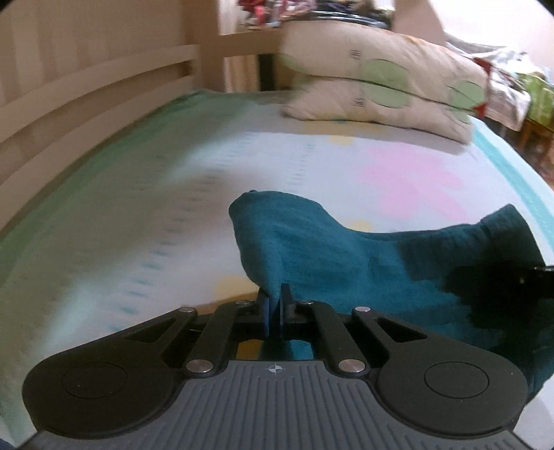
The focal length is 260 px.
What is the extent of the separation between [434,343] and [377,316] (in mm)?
26

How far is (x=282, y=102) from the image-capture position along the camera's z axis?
821 mm

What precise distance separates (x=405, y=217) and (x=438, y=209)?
7.5cm

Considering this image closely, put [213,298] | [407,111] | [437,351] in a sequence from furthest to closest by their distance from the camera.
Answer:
[407,111]
[213,298]
[437,351]

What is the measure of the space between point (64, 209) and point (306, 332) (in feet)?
1.864

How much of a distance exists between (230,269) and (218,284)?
24mm

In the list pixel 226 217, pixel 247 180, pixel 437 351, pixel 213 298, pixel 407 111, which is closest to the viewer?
pixel 437 351

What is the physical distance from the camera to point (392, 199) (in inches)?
15.09

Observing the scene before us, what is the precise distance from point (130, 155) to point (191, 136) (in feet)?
0.569

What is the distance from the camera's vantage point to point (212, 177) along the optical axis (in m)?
0.467

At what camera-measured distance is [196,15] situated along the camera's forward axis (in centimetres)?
84.8

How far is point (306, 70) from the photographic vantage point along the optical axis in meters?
0.589

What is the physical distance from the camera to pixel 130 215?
1.303 feet

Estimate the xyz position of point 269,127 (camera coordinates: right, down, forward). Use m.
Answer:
(-0.004, -0.265, 0.642)

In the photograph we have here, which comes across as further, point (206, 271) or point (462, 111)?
point (462, 111)

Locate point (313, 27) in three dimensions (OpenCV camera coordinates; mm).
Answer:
(110, -528, 523)

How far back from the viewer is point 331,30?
507 millimetres

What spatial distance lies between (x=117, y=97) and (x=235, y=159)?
0.424 m

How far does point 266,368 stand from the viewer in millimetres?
60

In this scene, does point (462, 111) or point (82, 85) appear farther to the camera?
point (462, 111)

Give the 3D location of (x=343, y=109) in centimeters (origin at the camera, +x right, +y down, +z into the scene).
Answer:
(19.1, -31.7, 61.9)

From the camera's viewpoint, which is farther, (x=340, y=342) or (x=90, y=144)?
(x=90, y=144)

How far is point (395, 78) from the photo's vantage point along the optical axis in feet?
1.712
